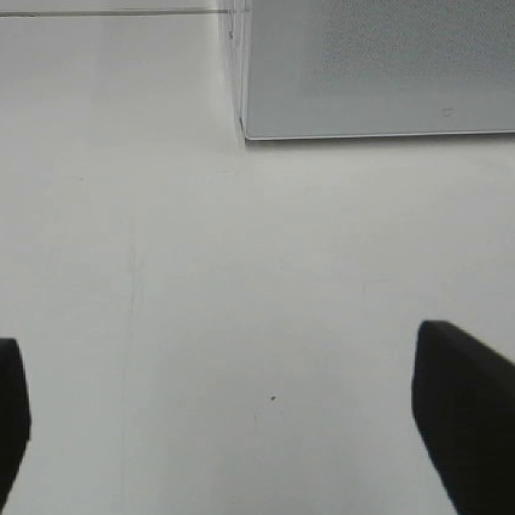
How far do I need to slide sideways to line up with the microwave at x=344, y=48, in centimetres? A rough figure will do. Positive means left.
-10

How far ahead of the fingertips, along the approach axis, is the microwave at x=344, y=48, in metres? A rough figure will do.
0.39

